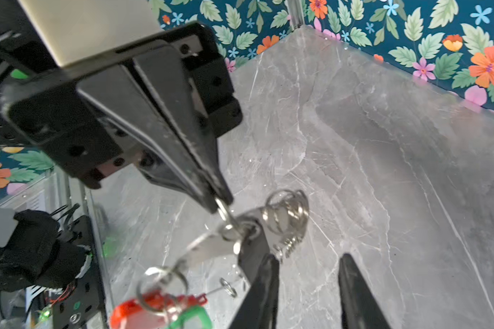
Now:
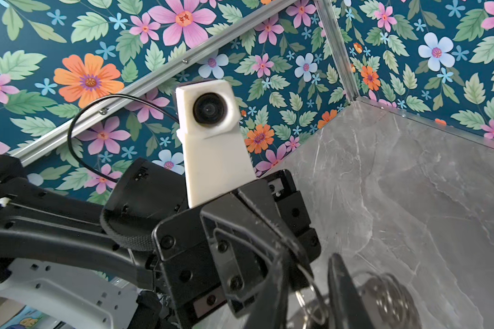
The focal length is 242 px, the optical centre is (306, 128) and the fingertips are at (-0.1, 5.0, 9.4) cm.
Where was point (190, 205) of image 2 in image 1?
[58, 62]
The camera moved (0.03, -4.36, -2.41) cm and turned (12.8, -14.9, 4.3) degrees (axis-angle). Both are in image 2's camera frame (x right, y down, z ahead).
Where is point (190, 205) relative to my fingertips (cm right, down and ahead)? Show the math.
In image 1: (58, 62)
Lens distortion: small, but non-square pixels can throw off triangulation
Estimated depth ≈ 16.9 cm
Right of the camera ≈ -8.1 cm
Down from the camera ≈ 5.1 cm
From the fingertips = (right, down, depth) − fingertips = (-8.1, 5.1, 16.9) − (-0.1, 5.0, 9.4) = (-8.0, 0.1, 7.5) cm
If I closed now, would that point be between the fingertips? no
